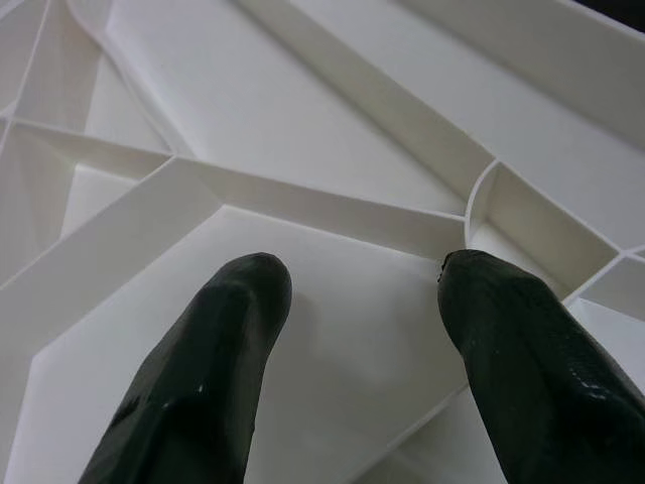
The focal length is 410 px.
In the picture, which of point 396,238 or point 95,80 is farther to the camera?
point 95,80

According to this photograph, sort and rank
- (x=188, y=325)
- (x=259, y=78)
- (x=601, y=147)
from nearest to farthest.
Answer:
(x=188, y=325) < (x=601, y=147) < (x=259, y=78)

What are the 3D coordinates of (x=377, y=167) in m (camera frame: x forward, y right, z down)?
(0.143, 0.019, -0.026)

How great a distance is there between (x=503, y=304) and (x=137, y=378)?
0.202 ft

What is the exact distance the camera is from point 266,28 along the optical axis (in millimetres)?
174

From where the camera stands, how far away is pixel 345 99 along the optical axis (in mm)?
164

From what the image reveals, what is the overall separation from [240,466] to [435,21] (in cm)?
15.5

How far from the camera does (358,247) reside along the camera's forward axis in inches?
5.37

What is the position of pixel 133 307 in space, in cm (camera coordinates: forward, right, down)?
(14.3, -6.6, 2.2)

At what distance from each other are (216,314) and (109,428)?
23 mm

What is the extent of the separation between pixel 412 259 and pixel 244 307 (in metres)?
0.071

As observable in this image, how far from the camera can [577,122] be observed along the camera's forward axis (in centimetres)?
12.3

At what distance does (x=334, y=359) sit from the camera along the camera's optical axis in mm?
117

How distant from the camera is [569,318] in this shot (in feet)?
0.214

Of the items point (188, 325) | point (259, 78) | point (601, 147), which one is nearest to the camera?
point (188, 325)

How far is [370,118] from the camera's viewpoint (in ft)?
0.509

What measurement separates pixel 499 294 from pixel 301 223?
82mm

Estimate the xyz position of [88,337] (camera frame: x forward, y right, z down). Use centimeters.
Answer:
(14.2, -8.2, 3.3)

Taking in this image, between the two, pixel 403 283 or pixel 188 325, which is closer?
pixel 188 325

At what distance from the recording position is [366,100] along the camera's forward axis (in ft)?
0.513

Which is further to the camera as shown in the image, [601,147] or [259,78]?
[259,78]

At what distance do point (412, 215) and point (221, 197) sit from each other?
0.232 feet

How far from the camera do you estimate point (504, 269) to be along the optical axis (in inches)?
3.10
